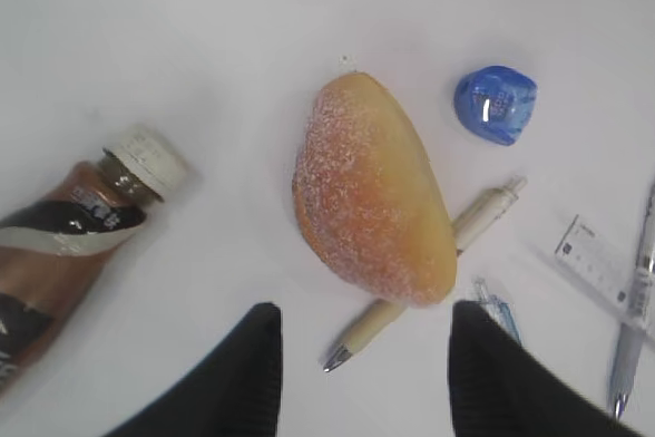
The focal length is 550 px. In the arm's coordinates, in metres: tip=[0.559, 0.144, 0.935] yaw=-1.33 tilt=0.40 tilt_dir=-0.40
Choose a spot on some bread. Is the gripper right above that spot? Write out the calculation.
Bread: at (374, 187)
Going straight down, the gripper lands at: (283, 245)
Offset right in the picture ≈ 0.029 m
Offset up in the picture ≈ 0.030 m
Picture right, in the arm's axes = (cos(yaw), sin(yaw)) = (cos(-1.33), sin(-1.33)) = (0.238, -0.971)
Picture up, in the arm's axes = (-sin(yaw), cos(yaw)) = (0.971, 0.238)
Move = offset right × picture right + offset up × picture up = 0.029 × (0.238, -0.971) + 0.030 × (0.971, 0.238) = (0.036, -0.021) m
Goal = tip + move = (0.559, 0.144) + (0.036, -0.021) = (0.595, 0.123) m
Length of the move = √(0.036² + (-0.021)²) = 0.042 m
Lined up (within 0.02 m)? 0.042 ≥ 0.02, so no
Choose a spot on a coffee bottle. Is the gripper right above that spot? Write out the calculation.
Coffee bottle: at (67, 236)
Going straight down, the gripper lands at: (283, 245)
Offset right in the picture ≈ -0.086 m
Offset up in the picture ≈ 0.011 m
Picture right, in the arm's axes = (cos(yaw), sin(yaw)) = (cos(-1.33), sin(-1.33)) = (0.238, -0.971)
Picture up, in the arm's axes = (-sin(yaw), cos(yaw)) = (0.971, 0.238)
Move = offset right × picture right + offset up × picture up = -0.086 × (0.238, -0.971) + 0.011 × (0.971, 0.238) = (-0.010, 0.086) m
Goal = tip + move = (0.559, 0.144) + (-0.010, 0.086) = (0.549, 0.230) m
Length of the move = √((-0.010)² + 0.086²) = 0.087 m
Lined up (within 0.02 m)? 0.087 ≥ 0.02, so no
